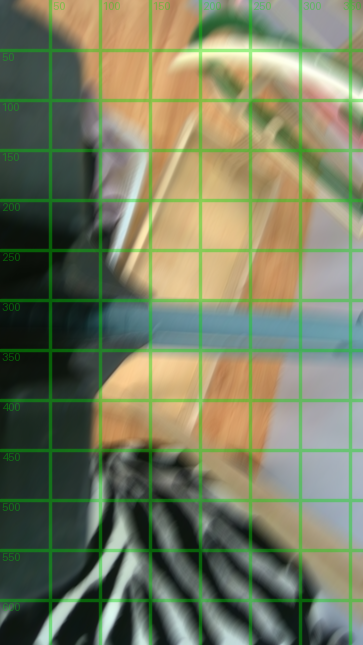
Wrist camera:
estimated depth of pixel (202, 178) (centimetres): 68
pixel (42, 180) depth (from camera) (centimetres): 3
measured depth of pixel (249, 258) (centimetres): 67
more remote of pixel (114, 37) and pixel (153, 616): pixel (114, 37)
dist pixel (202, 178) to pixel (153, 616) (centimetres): 72
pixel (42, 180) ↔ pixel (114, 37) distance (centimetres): 79
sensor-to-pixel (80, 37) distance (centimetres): 59
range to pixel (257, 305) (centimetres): 73
